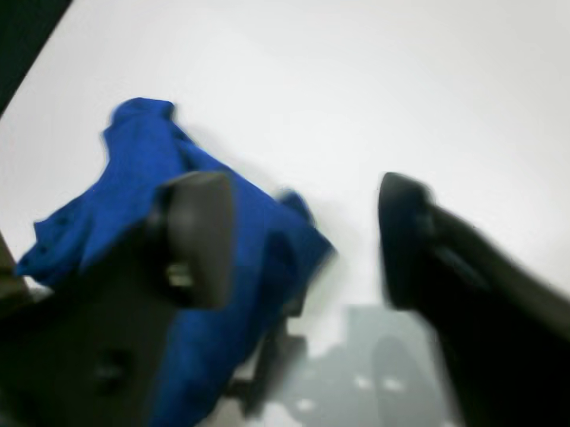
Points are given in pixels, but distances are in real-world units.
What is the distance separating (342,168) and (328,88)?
0.204 ft

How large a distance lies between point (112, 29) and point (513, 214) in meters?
0.41

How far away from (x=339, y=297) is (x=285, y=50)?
7.55 inches

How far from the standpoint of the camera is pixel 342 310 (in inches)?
7.96

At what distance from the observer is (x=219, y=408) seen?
228mm

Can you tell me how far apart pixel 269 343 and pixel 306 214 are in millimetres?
90

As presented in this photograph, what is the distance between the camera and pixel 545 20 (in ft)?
0.57

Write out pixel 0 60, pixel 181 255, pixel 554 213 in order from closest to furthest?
pixel 181 255
pixel 554 213
pixel 0 60

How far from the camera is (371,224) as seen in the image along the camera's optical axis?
0.20 meters

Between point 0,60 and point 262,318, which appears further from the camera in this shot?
point 0,60

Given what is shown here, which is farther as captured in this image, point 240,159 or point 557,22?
point 240,159

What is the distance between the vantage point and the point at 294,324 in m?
0.21

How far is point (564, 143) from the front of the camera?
162 mm

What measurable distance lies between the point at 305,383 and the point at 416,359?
71mm

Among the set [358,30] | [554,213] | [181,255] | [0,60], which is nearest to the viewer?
[181,255]

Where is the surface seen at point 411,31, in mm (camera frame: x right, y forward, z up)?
(86, 211, 123)

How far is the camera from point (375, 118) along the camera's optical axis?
0.21m

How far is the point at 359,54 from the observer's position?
22.6 centimetres

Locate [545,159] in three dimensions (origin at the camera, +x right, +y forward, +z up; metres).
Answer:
(0.145, 0.165, 0.030)

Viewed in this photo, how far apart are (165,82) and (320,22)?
0.15 meters

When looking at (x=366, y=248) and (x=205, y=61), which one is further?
(x=205, y=61)

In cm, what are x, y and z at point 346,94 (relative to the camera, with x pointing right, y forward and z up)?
(4.4, 22.6, 8.4)

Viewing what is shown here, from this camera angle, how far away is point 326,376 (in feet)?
0.66
